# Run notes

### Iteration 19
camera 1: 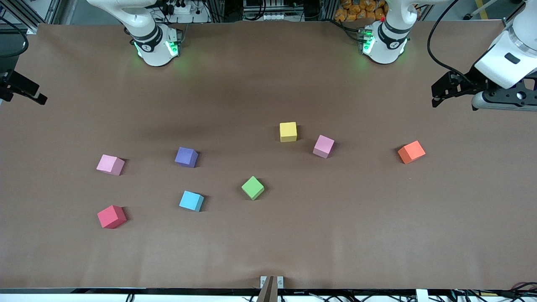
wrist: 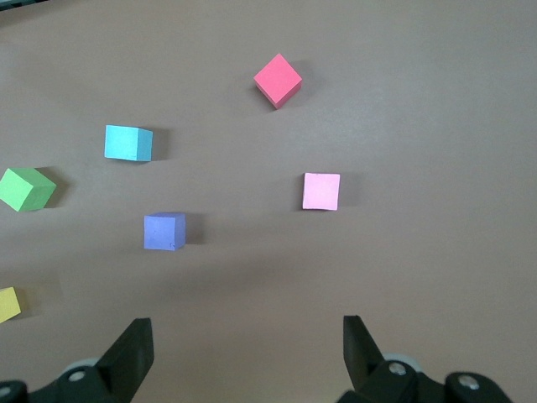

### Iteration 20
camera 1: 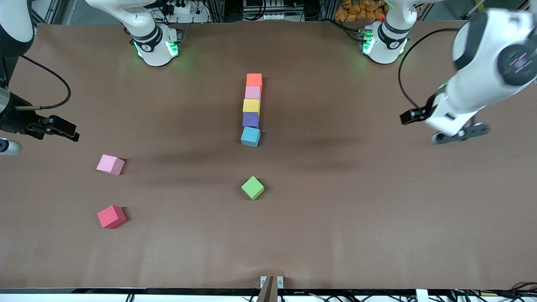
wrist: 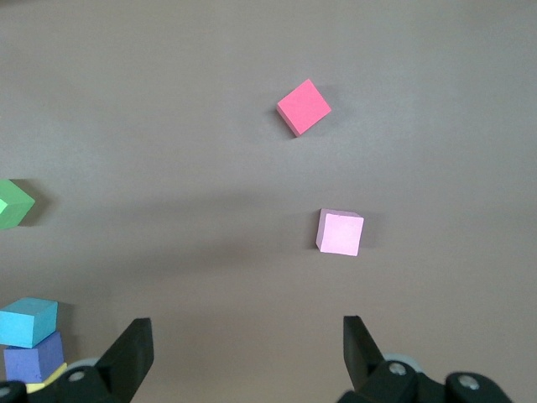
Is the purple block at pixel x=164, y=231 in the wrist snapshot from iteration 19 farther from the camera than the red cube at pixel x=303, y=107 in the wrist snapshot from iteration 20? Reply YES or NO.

YES

